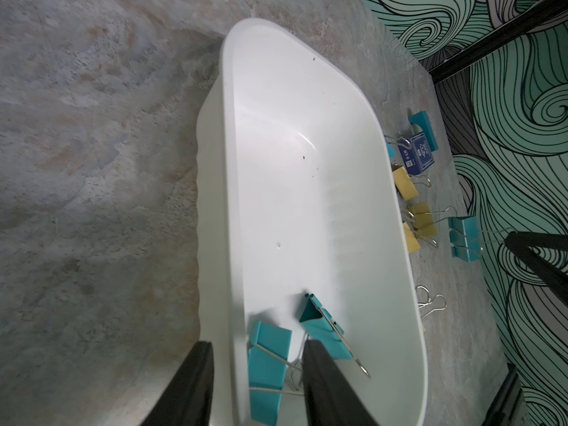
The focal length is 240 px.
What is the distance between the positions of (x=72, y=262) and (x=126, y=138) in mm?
71

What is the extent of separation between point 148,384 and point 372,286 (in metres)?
0.172

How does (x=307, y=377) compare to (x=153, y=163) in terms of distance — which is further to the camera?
(x=153, y=163)

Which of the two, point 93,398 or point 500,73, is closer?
point 93,398

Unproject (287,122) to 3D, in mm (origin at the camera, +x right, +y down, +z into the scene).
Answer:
(1, -76, 218)

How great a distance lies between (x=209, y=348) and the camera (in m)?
0.087

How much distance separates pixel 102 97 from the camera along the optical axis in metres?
0.129

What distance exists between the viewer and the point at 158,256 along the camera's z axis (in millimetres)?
132

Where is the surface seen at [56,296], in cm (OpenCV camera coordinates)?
(-10.5, 3.6, 9.8)

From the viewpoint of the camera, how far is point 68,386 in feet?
0.310

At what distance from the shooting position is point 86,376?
0.325ft

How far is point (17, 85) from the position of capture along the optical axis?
0.104 meters

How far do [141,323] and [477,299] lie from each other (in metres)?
0.657

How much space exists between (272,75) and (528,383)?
855 mm

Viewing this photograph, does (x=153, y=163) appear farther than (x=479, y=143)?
No

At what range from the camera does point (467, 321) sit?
0.475m

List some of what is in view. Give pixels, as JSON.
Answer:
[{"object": "white plastic storage box", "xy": [228, 111]}]

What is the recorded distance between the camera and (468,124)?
0.695 metres
